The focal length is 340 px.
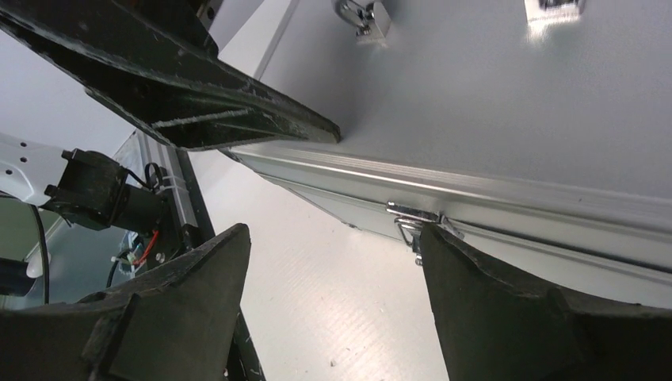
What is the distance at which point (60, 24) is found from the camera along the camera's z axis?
95 millimetres

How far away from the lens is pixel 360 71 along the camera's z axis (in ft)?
0.536

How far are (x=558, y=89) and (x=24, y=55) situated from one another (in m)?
0.777

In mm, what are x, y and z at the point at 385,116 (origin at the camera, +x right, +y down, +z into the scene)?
(20, -32, 144)

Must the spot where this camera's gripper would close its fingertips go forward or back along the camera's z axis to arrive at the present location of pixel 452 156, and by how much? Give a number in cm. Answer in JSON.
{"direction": "back", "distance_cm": 2.9}

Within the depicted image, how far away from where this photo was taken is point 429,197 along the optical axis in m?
0.126

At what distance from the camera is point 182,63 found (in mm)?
115

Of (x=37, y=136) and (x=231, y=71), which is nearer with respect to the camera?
(x=231, y=71)

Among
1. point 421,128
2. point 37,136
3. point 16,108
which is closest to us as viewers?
point 421,128

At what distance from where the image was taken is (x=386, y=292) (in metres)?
0.282

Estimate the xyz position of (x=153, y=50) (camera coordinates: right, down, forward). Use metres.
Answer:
(-0.061, -0.046, 0.111)

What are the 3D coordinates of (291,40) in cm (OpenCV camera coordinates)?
(-2.9, -9.1, 20.7)

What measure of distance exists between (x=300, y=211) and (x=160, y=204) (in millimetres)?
254

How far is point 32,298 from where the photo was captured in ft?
2.223

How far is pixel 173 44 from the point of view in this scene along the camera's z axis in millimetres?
114

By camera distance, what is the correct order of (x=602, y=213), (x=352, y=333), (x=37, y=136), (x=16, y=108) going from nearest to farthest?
1. (x=602, y=213)
2. (x=352, y=333)
3. (x=16, y=108)
4. (x=37, y=136)

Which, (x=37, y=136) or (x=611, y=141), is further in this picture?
(x=37, y=136)

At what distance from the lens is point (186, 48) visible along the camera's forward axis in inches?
4.57

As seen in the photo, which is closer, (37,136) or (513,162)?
(513,162)

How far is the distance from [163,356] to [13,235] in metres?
0.937

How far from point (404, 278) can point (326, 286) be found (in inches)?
3.04

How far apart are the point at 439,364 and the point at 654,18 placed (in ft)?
0.734

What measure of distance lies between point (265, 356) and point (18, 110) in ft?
2.144

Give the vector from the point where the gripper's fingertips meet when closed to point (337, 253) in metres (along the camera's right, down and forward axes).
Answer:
(0.001, 0.042, 0.173)

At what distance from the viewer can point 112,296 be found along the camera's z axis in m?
0.073

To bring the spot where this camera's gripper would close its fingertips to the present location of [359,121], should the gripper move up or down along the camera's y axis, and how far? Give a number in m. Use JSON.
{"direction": "up", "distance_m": 0.048}

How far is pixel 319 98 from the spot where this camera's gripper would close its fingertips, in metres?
0.068
